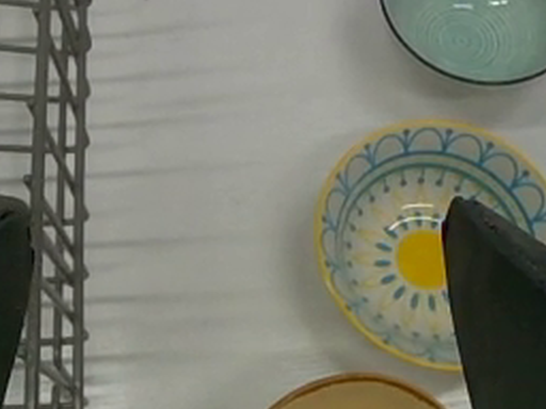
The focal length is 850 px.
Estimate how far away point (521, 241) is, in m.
0.120
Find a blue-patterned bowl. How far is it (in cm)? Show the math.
Pixel: (387, 194)
Endpoints: (348, 315), (512, 148)
Apparent size = √((512 - 348)² + (315 - 148)²) = 234 px
Real size ≈ 11.6 cm
Depth = focal length × real size / apparent size = 850 × 11.6 / 234 = 42.1 cm
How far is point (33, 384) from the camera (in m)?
0.272
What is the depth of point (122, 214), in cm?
44.7
